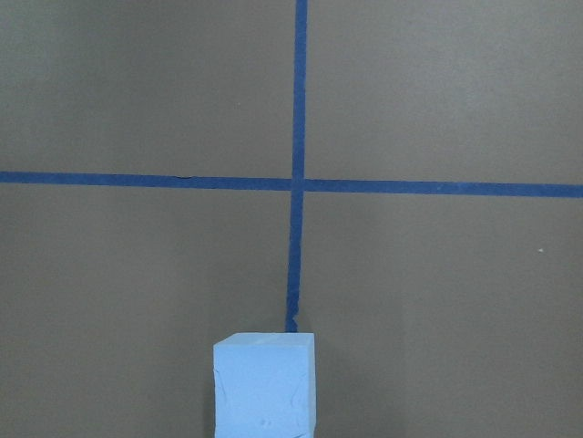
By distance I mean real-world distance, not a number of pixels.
(1) I want to know how far the spot at (422, 55) is from the spot at (85, 238). Spell it out.
Solution: thirty centimetres
(2) Tell me how far into the scene the spot at (535, 353) sits, measured from the camera. Spell it out.
Solution: twenty-nine centimetres
(3) Camera distance of the spot at (227, 200)? Spell it out.
Solution: thirty-three centimetres
(4) does the spot at (422, 55) sit further than 21 centimetres away from the lens
Return a boolean.
Solution: true
(5) I'm wondering how far the spot at (535, 353) is from the spot at (419, 402). Spell it out.
Solution: nine centimetres
(6) what depth is the spot at (44, 240) at
Spell it out.
Solution: thirty-four centimetres
(7) The spot at (227, 200) to the spot at (567, 200), how far? Spell it out.
Solution: twenty-five centimetres
